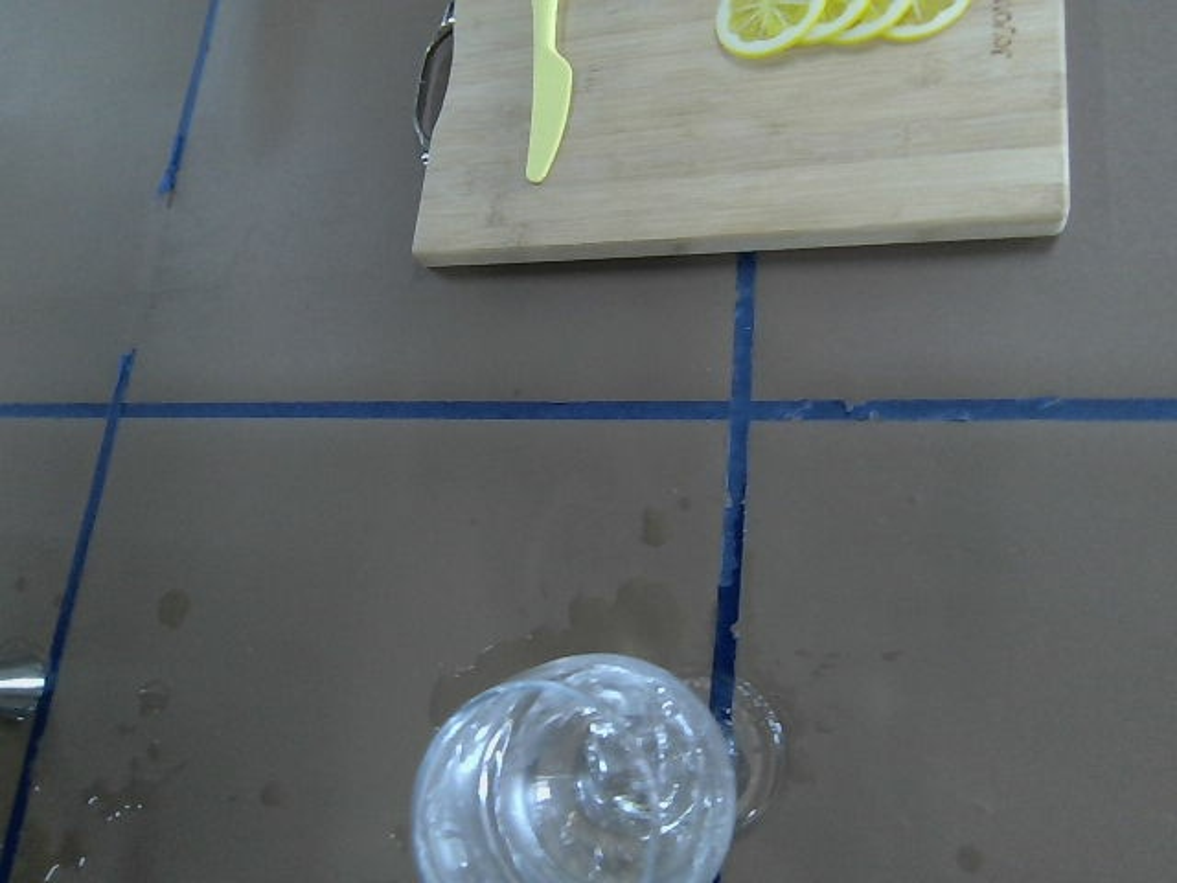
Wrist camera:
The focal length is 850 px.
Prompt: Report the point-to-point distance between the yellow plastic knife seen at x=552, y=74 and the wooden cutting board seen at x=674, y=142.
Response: approx. 8.7 centimetres

